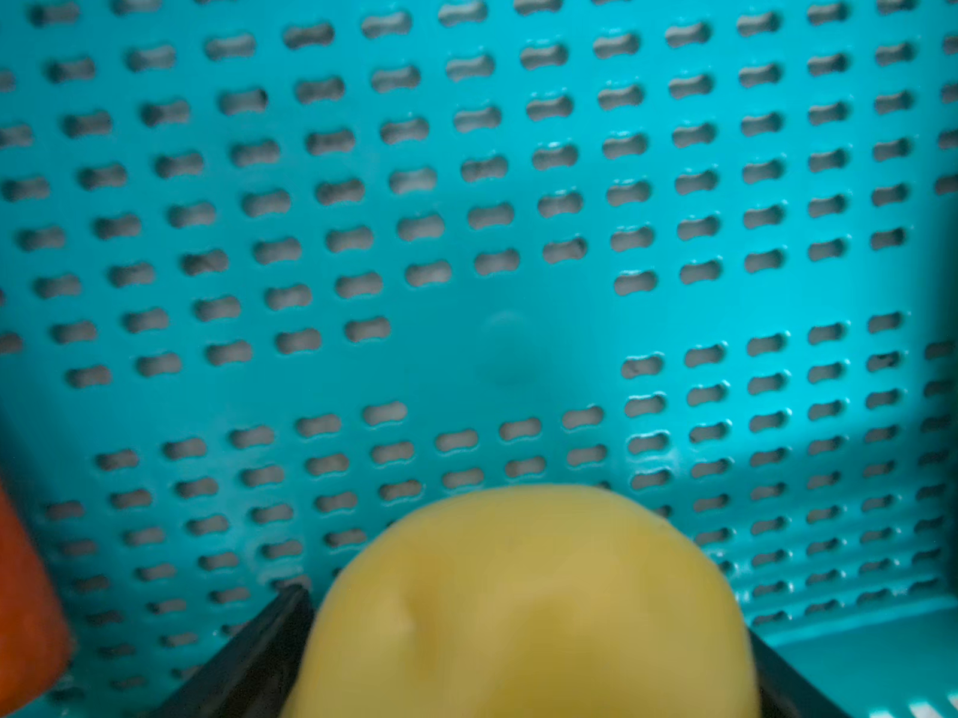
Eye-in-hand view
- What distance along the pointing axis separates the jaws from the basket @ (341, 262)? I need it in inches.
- About 1.0 in, forward only.
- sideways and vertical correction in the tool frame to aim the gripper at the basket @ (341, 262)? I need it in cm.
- Move 3.0 cm left and 6.9 cm up.
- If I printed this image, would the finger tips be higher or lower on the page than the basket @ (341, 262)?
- In the image, the finger tips appear lower than the basket @ (341, 262).
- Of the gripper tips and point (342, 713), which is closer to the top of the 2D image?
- The gripper tips are nearer the top of the 2D image than point (342, 713).
